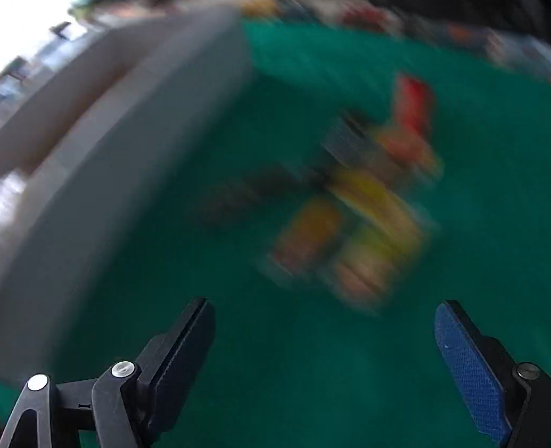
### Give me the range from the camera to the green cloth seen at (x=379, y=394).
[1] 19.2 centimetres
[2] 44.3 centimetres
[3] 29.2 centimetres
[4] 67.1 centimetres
[1] 19.2 centimetres

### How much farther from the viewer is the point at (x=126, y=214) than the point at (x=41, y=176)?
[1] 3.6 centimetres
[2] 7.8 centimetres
[2] 7.8 centimetres

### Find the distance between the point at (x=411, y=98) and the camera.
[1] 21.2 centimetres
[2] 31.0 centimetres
[2] 31.0 centimetres

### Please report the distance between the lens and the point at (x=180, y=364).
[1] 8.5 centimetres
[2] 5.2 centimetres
[1] 8.5 centimetres

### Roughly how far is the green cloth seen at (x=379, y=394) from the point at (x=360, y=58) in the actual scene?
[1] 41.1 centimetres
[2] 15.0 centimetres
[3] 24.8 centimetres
[1] 41.1 centimetres

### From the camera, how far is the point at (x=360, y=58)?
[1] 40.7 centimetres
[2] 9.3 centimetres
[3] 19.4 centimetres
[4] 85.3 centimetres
[1] 40.7 centimetres

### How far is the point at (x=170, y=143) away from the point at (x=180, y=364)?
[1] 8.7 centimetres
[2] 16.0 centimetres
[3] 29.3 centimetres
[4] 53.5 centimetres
[3] 29.3 centimetres

